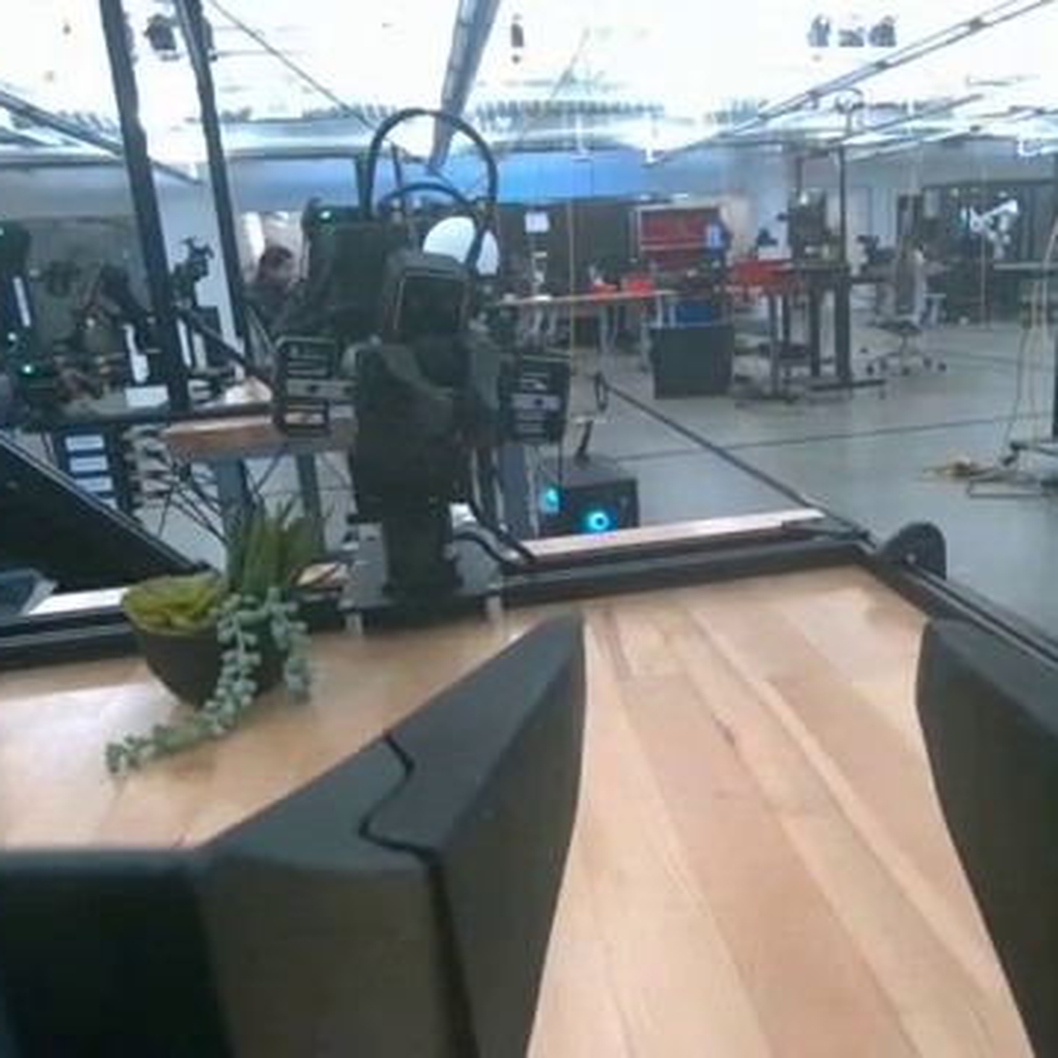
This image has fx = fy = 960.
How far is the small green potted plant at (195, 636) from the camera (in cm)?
57.0
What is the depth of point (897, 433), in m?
4.530
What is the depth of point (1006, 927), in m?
0.086
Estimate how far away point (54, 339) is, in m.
2.347
